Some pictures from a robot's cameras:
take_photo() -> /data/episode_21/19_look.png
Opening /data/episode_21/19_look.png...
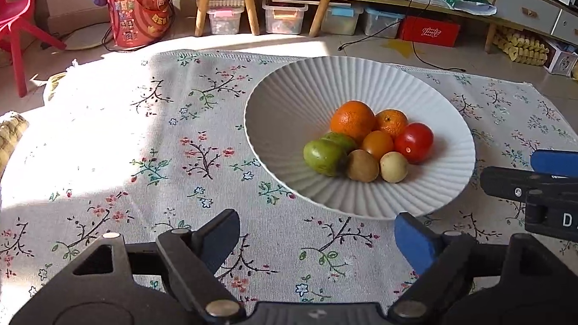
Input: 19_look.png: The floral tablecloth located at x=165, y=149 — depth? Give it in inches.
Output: 10.7 in.
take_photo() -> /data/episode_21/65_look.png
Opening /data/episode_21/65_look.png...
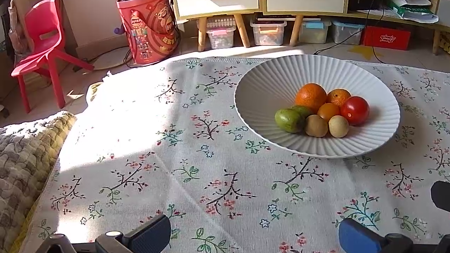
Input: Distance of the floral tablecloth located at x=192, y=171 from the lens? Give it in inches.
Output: 11.4 in.
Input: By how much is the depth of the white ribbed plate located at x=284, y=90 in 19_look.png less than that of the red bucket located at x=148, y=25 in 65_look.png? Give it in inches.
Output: 28.8 in.
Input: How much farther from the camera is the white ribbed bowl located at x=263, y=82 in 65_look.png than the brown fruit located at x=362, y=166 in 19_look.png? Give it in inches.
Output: 4.2 in.
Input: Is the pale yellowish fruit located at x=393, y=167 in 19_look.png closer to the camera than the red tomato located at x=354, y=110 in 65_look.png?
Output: Yes.
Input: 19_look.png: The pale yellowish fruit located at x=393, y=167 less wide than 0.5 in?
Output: No.
